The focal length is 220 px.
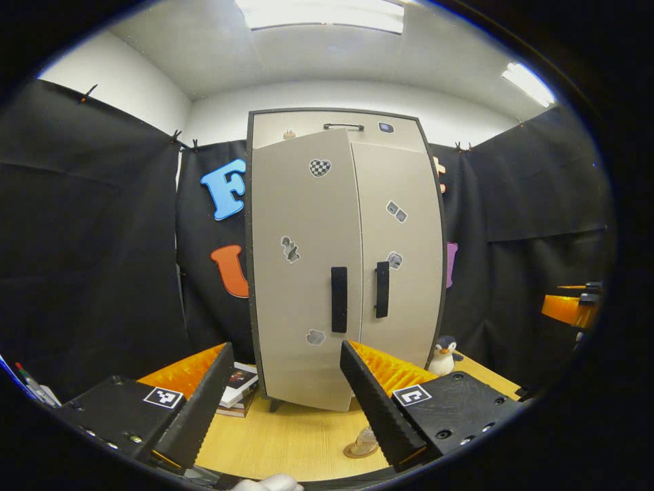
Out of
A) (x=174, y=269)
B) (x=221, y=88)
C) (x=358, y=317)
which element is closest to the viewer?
(x=358, y=317)

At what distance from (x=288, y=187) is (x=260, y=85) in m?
1.94

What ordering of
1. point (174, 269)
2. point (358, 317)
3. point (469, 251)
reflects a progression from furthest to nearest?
point (469, 251) → point (174, 269) → point (358, 317)

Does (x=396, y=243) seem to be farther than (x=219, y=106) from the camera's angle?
No

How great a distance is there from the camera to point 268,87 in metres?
1.47

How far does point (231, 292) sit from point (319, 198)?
2.687 ft

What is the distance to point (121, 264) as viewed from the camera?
0.55m

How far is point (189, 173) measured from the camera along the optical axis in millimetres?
954

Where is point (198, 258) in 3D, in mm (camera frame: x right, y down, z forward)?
(-650, 77, 968)

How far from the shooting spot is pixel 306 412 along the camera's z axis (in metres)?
0.50

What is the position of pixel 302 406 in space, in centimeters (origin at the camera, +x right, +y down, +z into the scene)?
(-4.9, 60.6, 53.7)

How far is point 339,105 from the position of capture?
1509 millimetres

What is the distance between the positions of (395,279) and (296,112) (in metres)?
0.56

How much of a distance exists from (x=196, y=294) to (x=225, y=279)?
0.20 metres

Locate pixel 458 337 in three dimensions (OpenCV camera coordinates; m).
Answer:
(0.876, 0.640, 1.096)

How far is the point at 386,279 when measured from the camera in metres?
0.43

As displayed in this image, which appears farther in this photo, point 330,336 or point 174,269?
point 174,269

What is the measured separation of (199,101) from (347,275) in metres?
2.26

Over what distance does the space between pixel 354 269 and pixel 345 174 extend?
0.706 feet

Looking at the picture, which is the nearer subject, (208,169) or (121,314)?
(121,314)

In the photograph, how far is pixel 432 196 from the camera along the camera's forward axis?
0.49 meters

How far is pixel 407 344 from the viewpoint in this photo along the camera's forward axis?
0.48 meters

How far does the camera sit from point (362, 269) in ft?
1.43
